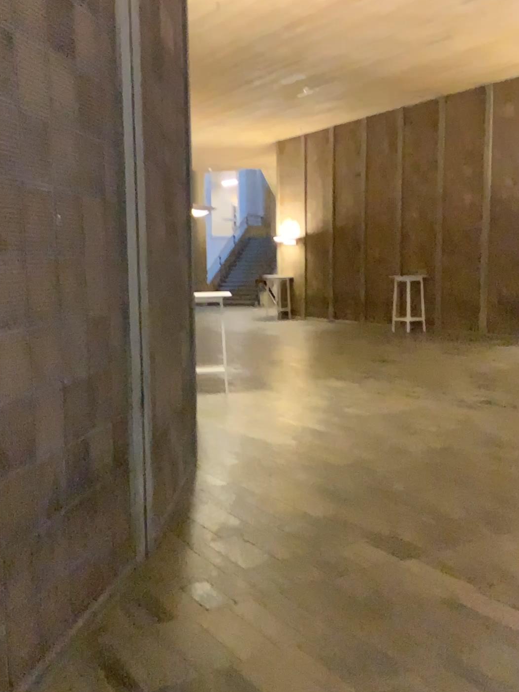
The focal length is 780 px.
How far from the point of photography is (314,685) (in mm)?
2847

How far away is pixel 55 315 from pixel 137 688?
141 centimetres

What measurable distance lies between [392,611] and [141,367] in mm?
1676

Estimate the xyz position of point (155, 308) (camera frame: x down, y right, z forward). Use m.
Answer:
(-0.20, -0.56, 4.23)

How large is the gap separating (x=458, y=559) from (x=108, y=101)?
284 centimetres

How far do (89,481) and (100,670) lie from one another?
0.77 metres

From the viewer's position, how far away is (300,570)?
394 centimetres

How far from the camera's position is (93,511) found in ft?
11.1

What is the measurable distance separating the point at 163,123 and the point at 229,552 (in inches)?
92.8

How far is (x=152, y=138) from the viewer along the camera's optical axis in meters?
4.16

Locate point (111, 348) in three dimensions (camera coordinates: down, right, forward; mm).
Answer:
(15, -679, 3579)

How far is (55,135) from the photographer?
299cm

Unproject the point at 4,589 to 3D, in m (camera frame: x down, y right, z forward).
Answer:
(0.83, -0.87, 2.63)

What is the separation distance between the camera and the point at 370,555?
4133mm

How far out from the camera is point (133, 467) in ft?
12.8

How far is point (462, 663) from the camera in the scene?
3.01 meters

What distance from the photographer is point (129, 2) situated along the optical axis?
374 centimetres
